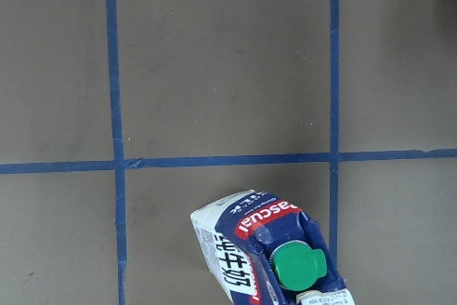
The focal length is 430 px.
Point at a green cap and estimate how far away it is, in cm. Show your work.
Location: (299, 265)
Opposite edges: (276, 273), (324, 254)
Size in the image = sqrt((324 - 276)**2 + (273 - 254)**2) = 52 px
Actual size ~ 3.5 cm
Depth = focal length * actual size / size in the image = 430 * 3.5 / 52 = 28.9 cm
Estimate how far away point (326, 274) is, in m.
0.29
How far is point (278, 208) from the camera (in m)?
0.31
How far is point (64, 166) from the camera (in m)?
0.44
